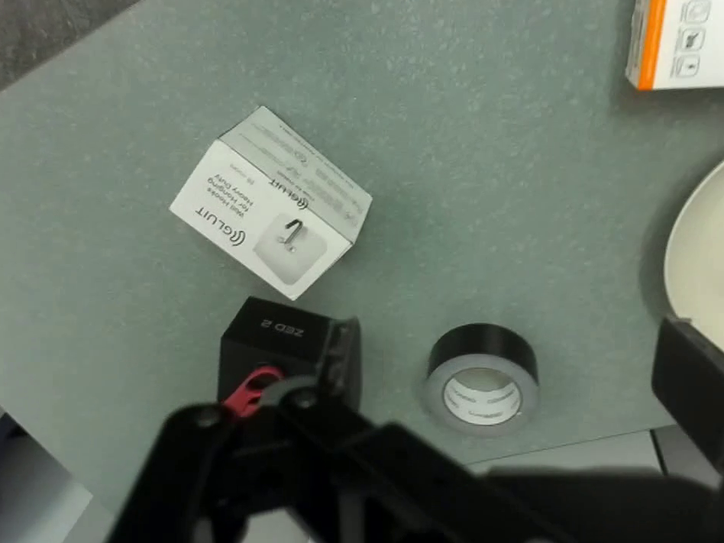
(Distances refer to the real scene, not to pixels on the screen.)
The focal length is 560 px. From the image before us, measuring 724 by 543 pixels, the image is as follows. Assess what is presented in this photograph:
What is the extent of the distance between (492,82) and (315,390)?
399mm

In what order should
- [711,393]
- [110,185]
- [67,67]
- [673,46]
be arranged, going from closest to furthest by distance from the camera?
[711,393]
[673,46]
[67,67]
[110,185]

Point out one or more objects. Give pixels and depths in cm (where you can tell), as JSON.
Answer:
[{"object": "red-handled metal scissors", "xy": [240, 400]}, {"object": "black rectangular box", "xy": [265, 349], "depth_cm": 56.4}, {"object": "orange-edged white carton", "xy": [719, 53], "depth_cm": 36.9}]

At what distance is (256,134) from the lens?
1.554 ft

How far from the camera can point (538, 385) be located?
551 mm

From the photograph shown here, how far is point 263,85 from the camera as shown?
0.500 metres

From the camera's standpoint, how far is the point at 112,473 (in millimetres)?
868

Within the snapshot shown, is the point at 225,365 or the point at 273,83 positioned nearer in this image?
the point at 273,83

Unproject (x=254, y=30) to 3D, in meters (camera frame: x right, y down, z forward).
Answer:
(-0.089, -0.202, 0.478)

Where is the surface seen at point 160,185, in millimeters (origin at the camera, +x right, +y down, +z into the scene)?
(-201, -87, 579)

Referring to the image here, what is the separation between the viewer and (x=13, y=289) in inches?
27.59

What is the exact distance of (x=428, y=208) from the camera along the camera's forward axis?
527 millimetres

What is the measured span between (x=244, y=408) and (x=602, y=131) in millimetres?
438

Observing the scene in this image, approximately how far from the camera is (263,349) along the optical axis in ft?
1.849

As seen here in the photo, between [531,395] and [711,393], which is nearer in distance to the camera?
[711,393]

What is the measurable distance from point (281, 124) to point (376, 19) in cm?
12.4

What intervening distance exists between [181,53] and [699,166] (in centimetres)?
45.4

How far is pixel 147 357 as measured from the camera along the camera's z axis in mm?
716
